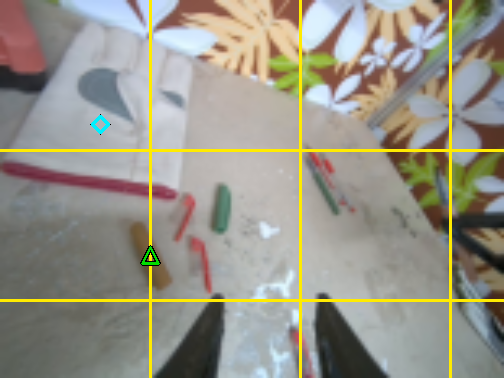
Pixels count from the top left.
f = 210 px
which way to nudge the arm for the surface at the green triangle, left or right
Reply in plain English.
In this image, the surface at the green triangle sits on the gripper's left.
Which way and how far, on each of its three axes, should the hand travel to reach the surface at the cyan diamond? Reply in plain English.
Using the gripper's own axes, the move from the fingertips to the surface at the cyan diamond is 176 millimeters to the left, 43 millimeters up and 162 millimeters forward.
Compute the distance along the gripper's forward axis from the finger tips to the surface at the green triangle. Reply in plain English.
For the fingertips to be even with the surface at the green triangle, the arm must advance 76 millimeters.
